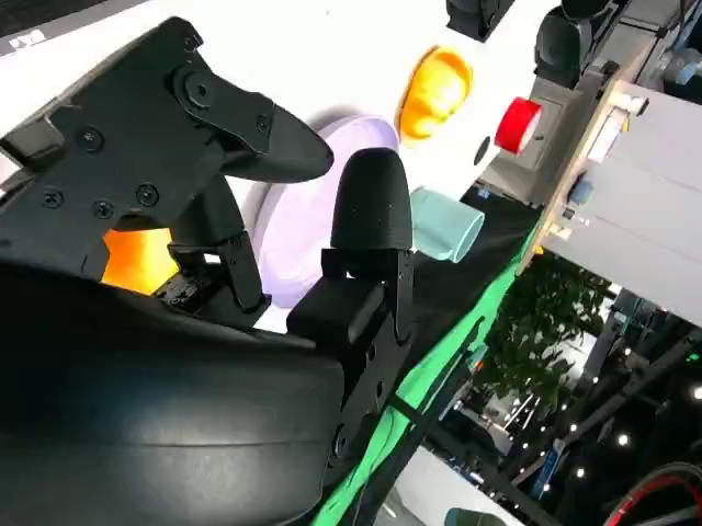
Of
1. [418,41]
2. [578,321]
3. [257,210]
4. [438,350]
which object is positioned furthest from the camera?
[578,321]

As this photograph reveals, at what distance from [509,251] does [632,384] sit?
3819 mm

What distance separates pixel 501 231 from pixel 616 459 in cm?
410.6

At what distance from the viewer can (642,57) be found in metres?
1.745

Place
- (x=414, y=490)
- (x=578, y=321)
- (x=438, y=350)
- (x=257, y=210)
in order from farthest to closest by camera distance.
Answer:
(x=578, y=321)
(x=414, y=490)
(x=438, y=350)
(x=257, y=210)

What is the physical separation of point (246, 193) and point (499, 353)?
362.3 cm

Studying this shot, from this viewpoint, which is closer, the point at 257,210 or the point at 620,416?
the point at 257,210

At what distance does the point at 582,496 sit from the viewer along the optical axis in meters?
4.138

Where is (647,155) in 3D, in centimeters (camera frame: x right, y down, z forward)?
(134.8, -51.4, 193.7)

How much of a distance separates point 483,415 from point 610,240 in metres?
2.269

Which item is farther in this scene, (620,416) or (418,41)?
(620,416)

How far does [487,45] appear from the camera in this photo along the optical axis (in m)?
0.537

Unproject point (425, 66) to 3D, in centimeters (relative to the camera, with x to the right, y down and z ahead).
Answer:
(7.1, -19.6, 41.6)

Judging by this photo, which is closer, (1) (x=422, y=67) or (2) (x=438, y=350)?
(1) (x=422, y=67)

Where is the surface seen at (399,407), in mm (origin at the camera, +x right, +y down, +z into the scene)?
(98, 284, 871)

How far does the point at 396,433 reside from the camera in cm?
91.6

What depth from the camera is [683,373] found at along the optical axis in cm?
376.2

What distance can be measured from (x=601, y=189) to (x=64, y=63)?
7.809 ft

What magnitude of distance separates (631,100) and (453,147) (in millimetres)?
1597

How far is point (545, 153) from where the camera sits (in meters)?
1.963

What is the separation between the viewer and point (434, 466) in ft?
6.069

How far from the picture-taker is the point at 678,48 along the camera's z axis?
1871mm

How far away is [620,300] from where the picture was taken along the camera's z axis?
3.860 m
